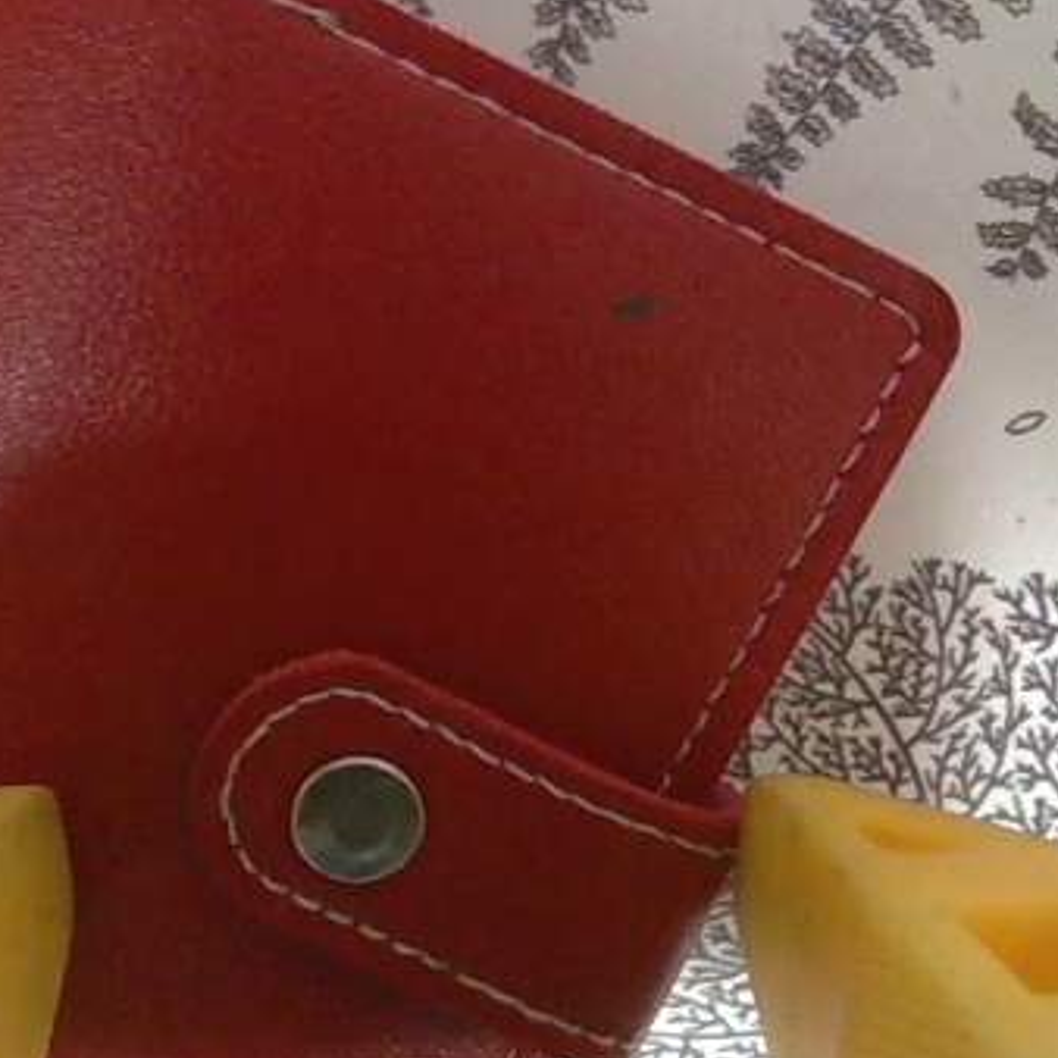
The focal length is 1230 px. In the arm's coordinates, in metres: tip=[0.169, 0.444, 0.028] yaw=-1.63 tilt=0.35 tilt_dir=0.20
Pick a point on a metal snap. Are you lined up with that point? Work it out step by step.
Metal snap: at (361, 818)
Going straight down, the gripper lands at: (403, 837)
Offset right in the image ~ -0.002 m
Offset up in the image ~ 0.005 m
Image right, in the arm's axes = (cos(yaw), sin(yaw)) = (cos(-1.63), sin(-1.63)) = (-0.059, -0.998)
Image up, in the arm's axes = (-sin(yaw), cos(yaw)) = (0.998, -0.059)
Move = offset right * image right + offset up * image up = -0.002 * (-0.059, -0.998) + 0.005 * (0.998, -0.059) = (0.005, 0.002) m
New position = tip + move = (0.169, 0.444) + (0.005, 0.002) = (0.174, 0.446) m
Length of the move = sqrt(0.005**2 + 0.002**2) = 0.005 m
Lined up (within 0.02 m)? 0.005 < 0.02, so yes
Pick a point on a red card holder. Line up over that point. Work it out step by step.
Red card holder: at (298, 417)
Going straight down, the gripper lands at: (403, 837)
Offset right in the image ~ -0.006 m
Offset up in the image ~ 0.034 m
Image right, in the arm's axes = (cos(yaw), sin(yaw)) = (cos(-1.63), sin(-1.63)) = (-0.059, -0.998)
Image up, in the arm's axes = (-sin(yaw), cos(yaw)) = (0.998, -0.059)
Move = offset right * image right + offset up * image up = -0.006 * (-0.059, -0.998) + 0.034 * (0.998, -0.059) = (0.034, 0.004) m
New position = tip + move = (0.169, 0.444) + (0.034, 0.004) = (0.203, 0.448) m
Length of the move = sqrt(0.034**2 + 0.004**2) = 0.034 m
Lined up before moving (within 0.02 m)? 0.034 >= 0.02, so no
